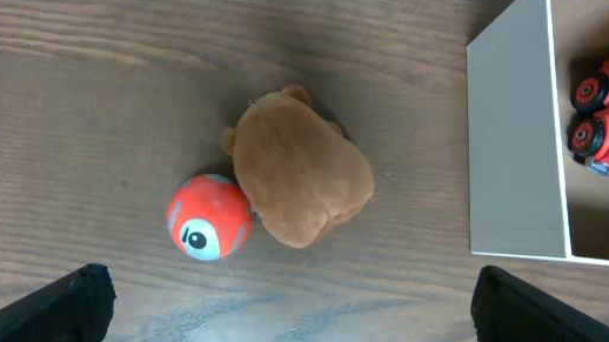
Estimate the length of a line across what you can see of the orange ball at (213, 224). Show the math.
Physical size ≈ 5.6 cm
Edge pixels: (183, 185), (233, 250)
Apparent size = √((233 - 183)² + (250 - 185)²) = 82 px
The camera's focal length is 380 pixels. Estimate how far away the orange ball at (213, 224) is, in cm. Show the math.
Distance = focal length · physical size / apparent size = 380 · 5.6 / 82 = 26.0 cm
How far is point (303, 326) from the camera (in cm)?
28.8
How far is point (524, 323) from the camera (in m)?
0.074
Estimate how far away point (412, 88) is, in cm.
33.7
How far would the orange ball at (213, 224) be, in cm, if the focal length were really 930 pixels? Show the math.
Distance = focal length · physical size / apparent size = 930 · 5.6 / 82 = 63.5 cm
